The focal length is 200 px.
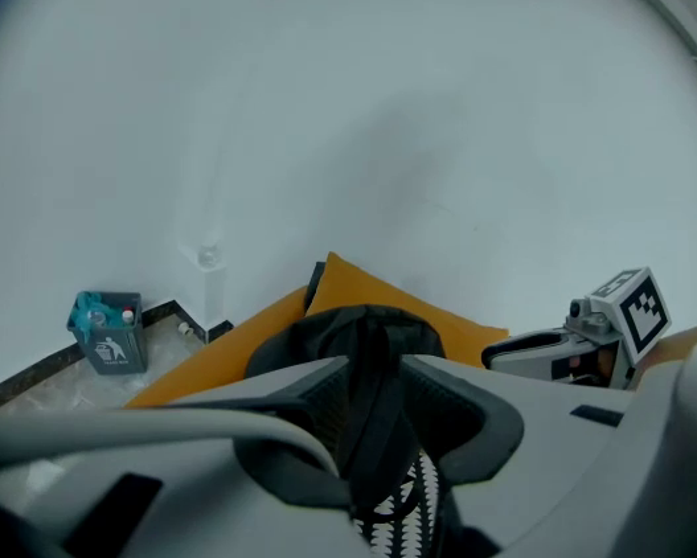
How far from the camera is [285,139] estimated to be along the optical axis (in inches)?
22.14

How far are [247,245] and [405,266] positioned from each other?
57.6cm

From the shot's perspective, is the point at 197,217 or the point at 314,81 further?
the point at 197,217

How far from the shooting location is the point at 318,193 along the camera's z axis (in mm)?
580

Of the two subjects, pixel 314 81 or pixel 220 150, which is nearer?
pixel 314 81

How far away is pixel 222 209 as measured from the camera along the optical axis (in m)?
0.712

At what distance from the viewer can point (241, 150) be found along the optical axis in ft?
2.036

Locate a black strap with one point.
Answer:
(373, 419)

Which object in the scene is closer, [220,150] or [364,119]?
[364,119]

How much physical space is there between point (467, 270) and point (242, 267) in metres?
0.793

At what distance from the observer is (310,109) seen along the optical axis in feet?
1.668

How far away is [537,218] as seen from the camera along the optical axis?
0.400 meters

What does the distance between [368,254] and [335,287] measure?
17.2 centimetres

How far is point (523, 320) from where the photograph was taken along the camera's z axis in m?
0.478

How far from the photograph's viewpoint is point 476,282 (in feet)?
1.628

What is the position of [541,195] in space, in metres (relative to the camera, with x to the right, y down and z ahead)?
(0.540, -0.230, 0.381)

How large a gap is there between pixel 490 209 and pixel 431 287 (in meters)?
0.274

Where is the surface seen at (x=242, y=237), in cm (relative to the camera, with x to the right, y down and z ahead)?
(-40.7, -15.3, 71.7)
